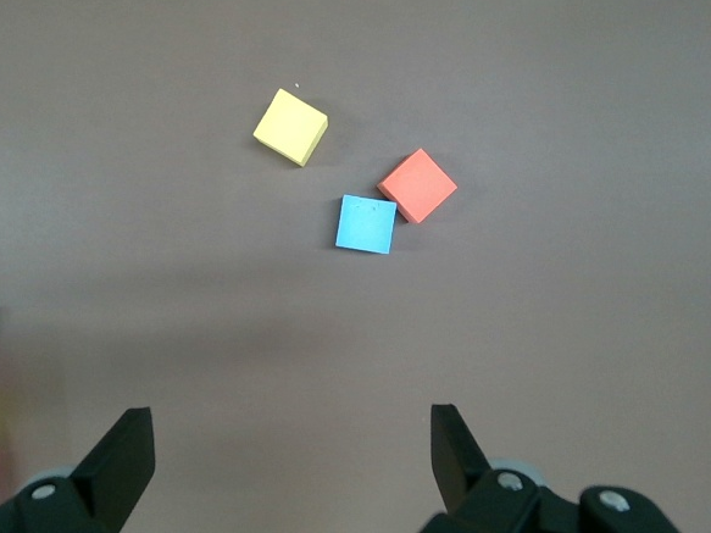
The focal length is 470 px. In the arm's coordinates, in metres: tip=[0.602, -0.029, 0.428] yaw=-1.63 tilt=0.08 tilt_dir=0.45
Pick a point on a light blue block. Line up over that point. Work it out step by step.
Light blue block: pixel (365, 228)
Going straight down, the gripper lands at: (325, 273)
Error right in the picture ≈ 0.047 m
Error up in the picture ≈ 0.057 m
Picture right, in the arm's axes = (cos(yaw), sin(yaw)) = (cos(-1.63), sin(-1.63)) = (-0.059, -0.998)
Picture up, in the arm's axes = (-sin(yaw), cos(yaw)) = (0.998, -0.059)
Move = error right × picture right + error up × picture up = 0.047 × (-0.059, -0.998) + 0.057 × (0.998, -0.059) = (0.054, -0.050) m
New position = tip + move = (0.602, -0.029) + (0.054, -0.050) = (0.656, -0.079) m
Length of the move = √(0.054² + (-0.050)²) = 0.074 m
Lined up to begin with (within 0.02 m)? 0.074 ≥ 0.02, so no
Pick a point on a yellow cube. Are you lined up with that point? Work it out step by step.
Yellow cube: pixel (292, 127)
Going straight down, the gripper lands at: (325, 273)
Error right in the picture ≈ -0.034 m
Error up in the picture ≈ 0.170 m
Picture right, in the arm's axes = (cos(yaw), sin(yaw)) = (cos(-1.63), sin(-1.63)) = (-0.059, -0.998)
Picture up, in the arm's axes = (-sin(yaw), cos(yaw)) = (0.998, -0.059)
Move = error right × picture right + error up × picture up = -0.034 × (-0.059, -0.998) + 0.170 × (0.998, -0.059) = (0.172, 0.024) m
New position = tip + move = (0.602, -0.029) + (0.172, 0.024) = (0.774, -0.005) m
Length of the move = √(0.172² + 0.024²) = 0.174 m
Lined up (within 0.02 m)? 0.174 ≥ 0.02, so no
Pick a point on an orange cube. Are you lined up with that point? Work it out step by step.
Orange cube: pixel (420, 186)
Going straight down, the gripper lands at: (325, 273)
Error right in the picture ≈ 0.108 m
Error up in the picture ≈ 0.105 m
Picture right, in the arm's axes = (cos(yaw), sin(yaw)) = (cos(-1.63), sin(-1.63)) = (-0.059, -0.998)
Picture up, in the arm's axes = (-sin(yaw), cos(yaw)) = (0.998, -0.059)
Move = error right × picture right + error up × picture up = 0.108 × (-0.059, -0.998) + 0.105 × (0.998, -0.059) = (0.098, -0.114) m
New position = tip + move = (0.602, -0.029) + (0.098, -0.114) = (0.700, -0.143) m
Length of the move = √(0.098² + (-0.114)²) = 0.150 m
Lined up (within 0.02 m)? 0.150 ≥ 0.02, so no
